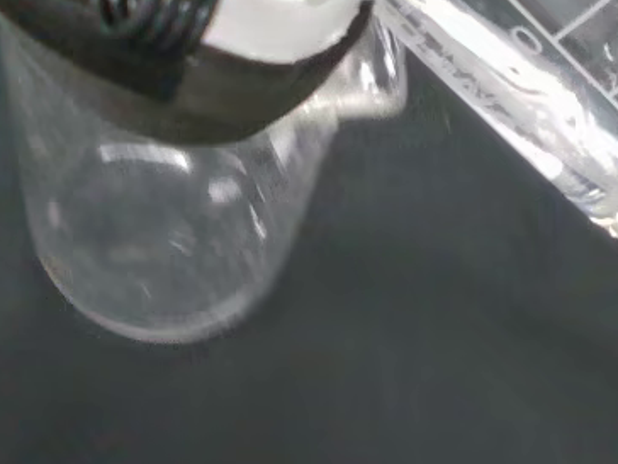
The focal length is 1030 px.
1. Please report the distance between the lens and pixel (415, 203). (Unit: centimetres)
Estimated at 28.9 centimetres.
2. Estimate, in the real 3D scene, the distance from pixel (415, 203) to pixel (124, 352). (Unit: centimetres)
roughly 9.0 centimetres
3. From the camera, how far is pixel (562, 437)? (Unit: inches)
Looks like 10.5 inches.
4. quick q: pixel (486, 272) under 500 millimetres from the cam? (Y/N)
Y
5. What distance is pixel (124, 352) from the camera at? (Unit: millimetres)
Approximately 254 millimetres.
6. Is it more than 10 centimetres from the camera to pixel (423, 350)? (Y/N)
Y
